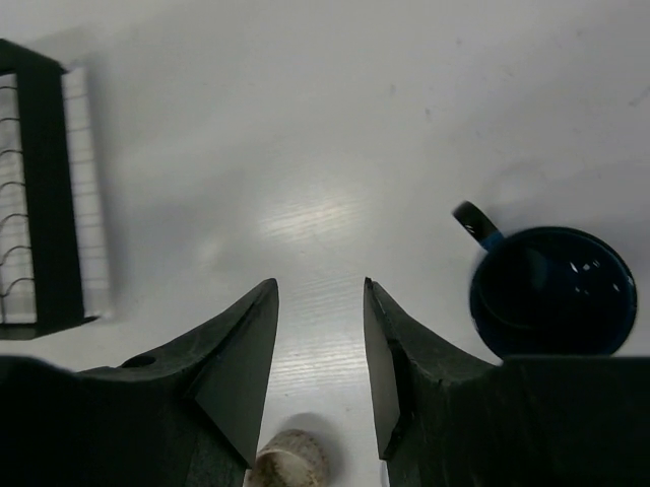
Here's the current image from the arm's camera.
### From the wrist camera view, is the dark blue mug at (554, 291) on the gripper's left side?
Nope.

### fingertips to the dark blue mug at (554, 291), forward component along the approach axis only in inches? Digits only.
3.3

